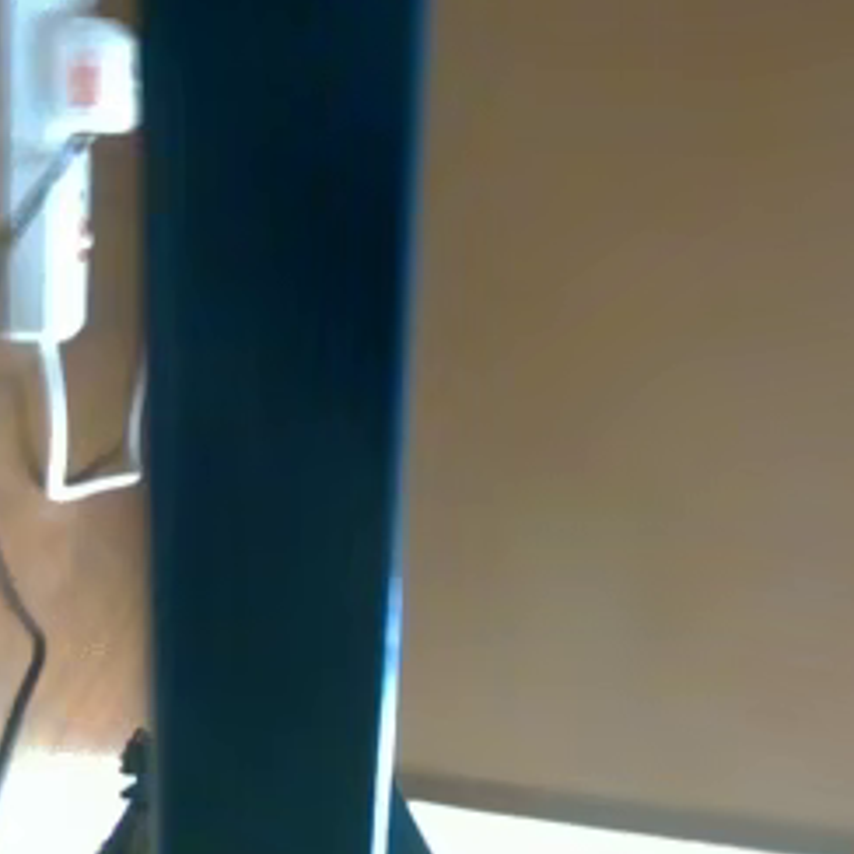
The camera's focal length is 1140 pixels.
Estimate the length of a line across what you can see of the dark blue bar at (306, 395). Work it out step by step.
Physical size: about 1.3 cm
Endpoints: (152, 395), (400, 395)
Size in the image = 400 - 152 = 248 px
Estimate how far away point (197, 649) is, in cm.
6.2
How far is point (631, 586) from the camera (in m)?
0.912
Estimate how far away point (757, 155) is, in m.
0.859
